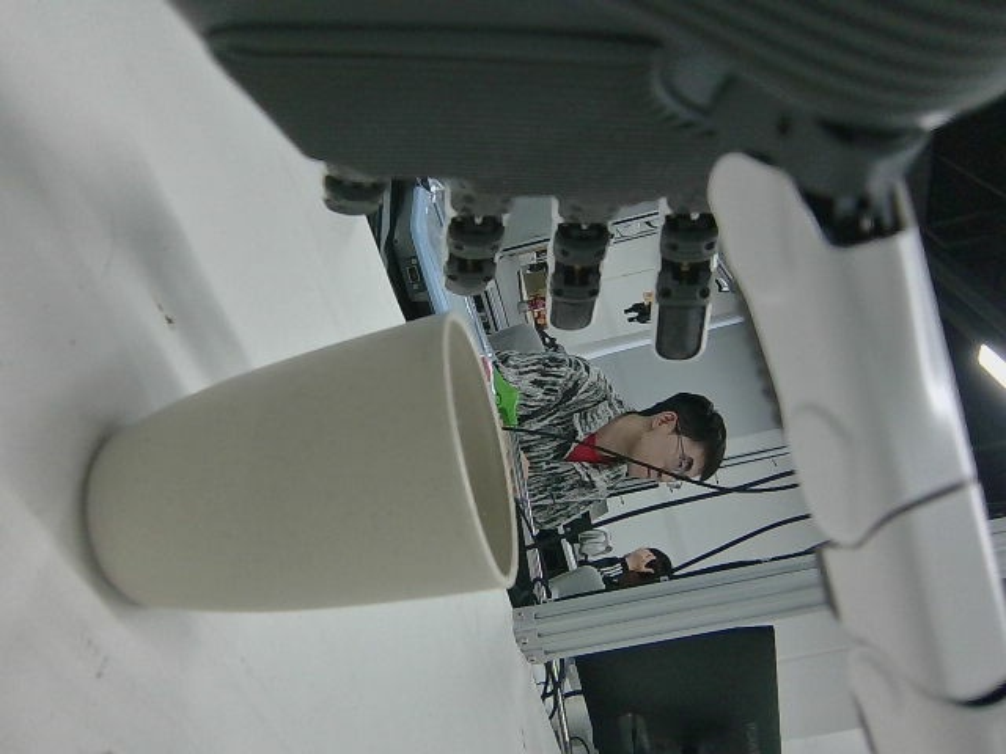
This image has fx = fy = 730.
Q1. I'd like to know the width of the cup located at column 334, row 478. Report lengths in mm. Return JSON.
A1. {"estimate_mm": 64}

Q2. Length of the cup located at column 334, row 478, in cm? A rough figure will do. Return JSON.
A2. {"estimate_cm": 12}

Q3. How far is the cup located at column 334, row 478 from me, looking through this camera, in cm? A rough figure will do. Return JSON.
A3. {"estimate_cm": 17}

